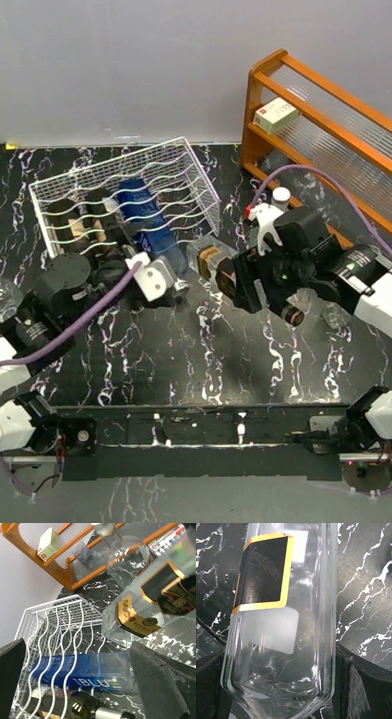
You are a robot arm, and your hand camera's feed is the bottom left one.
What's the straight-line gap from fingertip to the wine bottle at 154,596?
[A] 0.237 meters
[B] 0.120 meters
B

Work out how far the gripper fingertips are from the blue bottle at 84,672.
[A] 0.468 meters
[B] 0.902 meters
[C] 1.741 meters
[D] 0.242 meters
D

